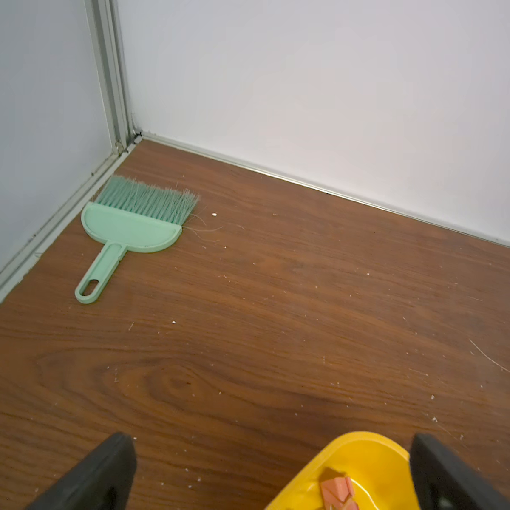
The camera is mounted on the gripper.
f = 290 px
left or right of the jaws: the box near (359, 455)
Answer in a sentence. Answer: Horizontally, the box near (359, 455) is offset from the gripper to the right.
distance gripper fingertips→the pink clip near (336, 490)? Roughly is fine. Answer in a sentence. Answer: The pink clip near (336, 490) sits 192 mm from the gripper's fingertips.
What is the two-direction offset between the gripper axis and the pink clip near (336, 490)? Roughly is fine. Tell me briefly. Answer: You'd move 57 mm right and 167 mm down.
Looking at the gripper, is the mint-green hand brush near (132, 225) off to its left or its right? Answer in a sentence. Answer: Aligning the TCP with the mint-green hand brush near (132, 225) requires a shift to the left.
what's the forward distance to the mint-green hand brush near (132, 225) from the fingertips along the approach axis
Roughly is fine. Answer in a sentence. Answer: The remaining forward travel before the fingers are even with the mint-green hand brush near (132, 225) is 306 mm.
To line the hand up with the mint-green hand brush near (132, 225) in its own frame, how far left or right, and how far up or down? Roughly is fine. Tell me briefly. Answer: Go 180 mm left and 27 mm down.
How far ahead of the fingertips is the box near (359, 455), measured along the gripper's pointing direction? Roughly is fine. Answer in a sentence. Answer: Counting only the direction the gripper points, the box near (359, 455) is ahead of the jaw tips by 85 mm.
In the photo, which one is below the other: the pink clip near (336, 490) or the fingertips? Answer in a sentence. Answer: In the photo, the pink clip near (336, 490) is below the fingertips.
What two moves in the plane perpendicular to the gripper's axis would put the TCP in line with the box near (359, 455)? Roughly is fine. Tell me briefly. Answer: You'd move 74 mm right and 139 mm down.
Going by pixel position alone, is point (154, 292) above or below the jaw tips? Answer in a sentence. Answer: Point (154, 292) appears above the jaw tips in the 2D image.
